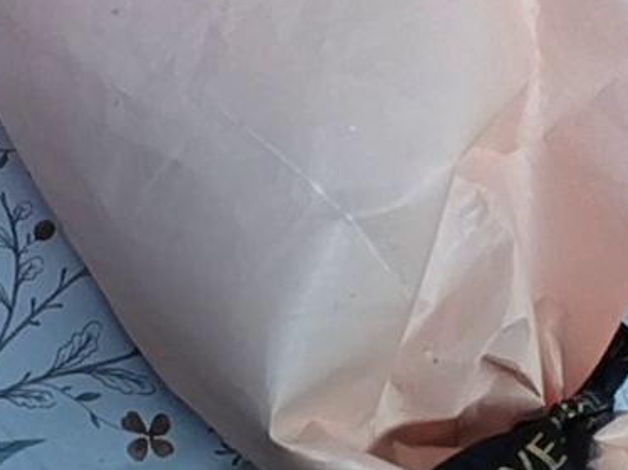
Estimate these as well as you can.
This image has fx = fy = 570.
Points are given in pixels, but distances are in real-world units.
- dist point x=615, y=0 to point x=2, y=86: 5.7 inches
- estimated depth of point x=2, y=86: 4.7 inches
- camera range to point x=598, y=318: 4.9 inches
- depth at point x=615, y=0: 4.5 inches
